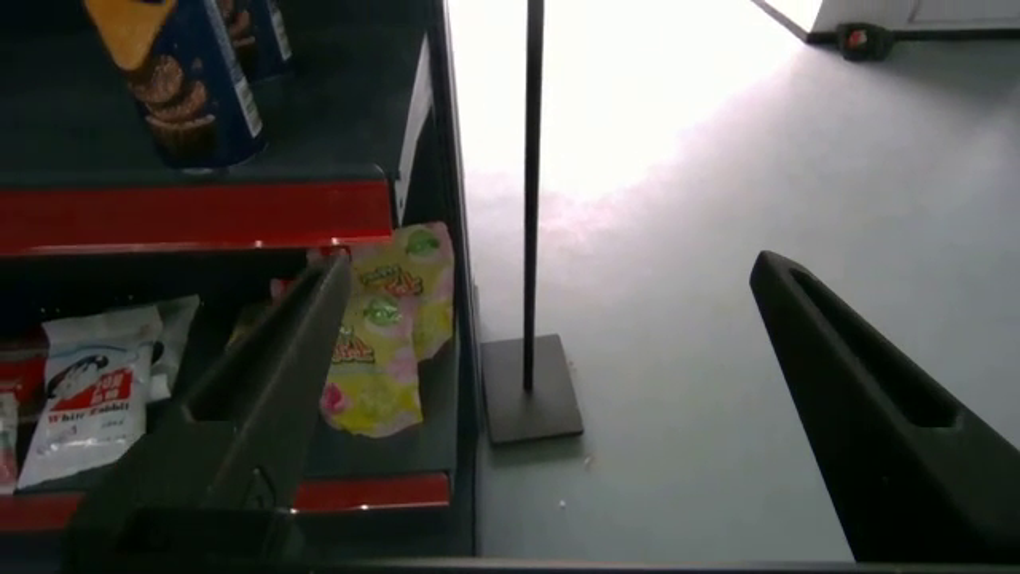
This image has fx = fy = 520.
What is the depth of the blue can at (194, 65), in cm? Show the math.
Real size ~ 5.9 cm
Edge pixels: (134, 95), (231, 47)
Size in pixels = sqrt((231 - 134)**2 + (95 - 47)**2) = 108 px
Distance = focal length * real size / size in pixels = 520 * 5.9 / 108 = 28.4 cm
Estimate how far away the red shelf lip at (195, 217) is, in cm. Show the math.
Real size ~ 4.1 cm
Edge pixels: (194, 185), (196, 249)
Size in pixels = sqrt((196 - 194)**2 + (249 - 185)**2) = 64 px
Distance = focal length * real size / size in pixels = 520 * 4.1 / 64 = 33.3 cm
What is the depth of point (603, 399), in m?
1.346
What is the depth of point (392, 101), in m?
0.397
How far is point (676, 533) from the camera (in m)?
1.124
